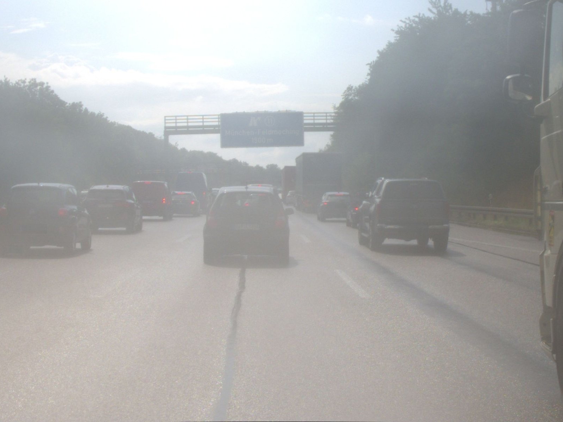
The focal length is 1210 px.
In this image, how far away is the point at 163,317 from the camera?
46.9 ft

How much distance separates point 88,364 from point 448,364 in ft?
10.1

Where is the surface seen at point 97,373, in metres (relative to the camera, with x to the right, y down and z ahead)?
(-1.51, 1.33, 9.87)

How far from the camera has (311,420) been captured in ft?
26.0

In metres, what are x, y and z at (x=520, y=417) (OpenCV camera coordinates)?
(1.60, 1.37, 8.10)

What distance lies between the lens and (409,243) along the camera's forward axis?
28.6 meters

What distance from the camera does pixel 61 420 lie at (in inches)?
312

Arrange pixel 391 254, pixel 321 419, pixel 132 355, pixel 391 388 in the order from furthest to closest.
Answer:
pixel 391 254 → pixel 132 355 → pixel 391 388 → pixel 321 419

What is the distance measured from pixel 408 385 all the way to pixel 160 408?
6.93 ft

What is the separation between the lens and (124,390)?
9.09m

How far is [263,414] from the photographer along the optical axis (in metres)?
8.22

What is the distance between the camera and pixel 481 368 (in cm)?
1030

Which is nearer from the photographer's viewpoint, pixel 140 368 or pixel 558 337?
pixel 558 337

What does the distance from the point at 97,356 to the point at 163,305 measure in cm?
462

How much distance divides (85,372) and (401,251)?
64.6 feet

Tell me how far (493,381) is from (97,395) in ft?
10.3

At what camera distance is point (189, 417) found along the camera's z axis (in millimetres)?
8027

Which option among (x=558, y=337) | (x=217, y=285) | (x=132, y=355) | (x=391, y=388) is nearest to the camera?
(x=558, y=337)

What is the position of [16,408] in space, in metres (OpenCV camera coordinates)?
(-1.84, 1.36, 8.34)

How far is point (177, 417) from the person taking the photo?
25.6 ft

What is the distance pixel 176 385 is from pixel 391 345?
2985 mm

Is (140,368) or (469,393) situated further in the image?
(140,368)

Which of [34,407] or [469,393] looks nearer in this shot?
[34,407]
